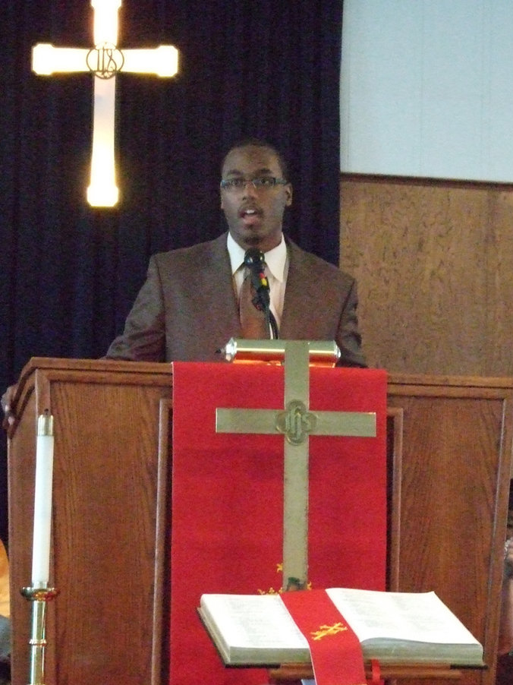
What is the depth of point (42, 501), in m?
4.73
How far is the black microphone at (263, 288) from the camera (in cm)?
587.9
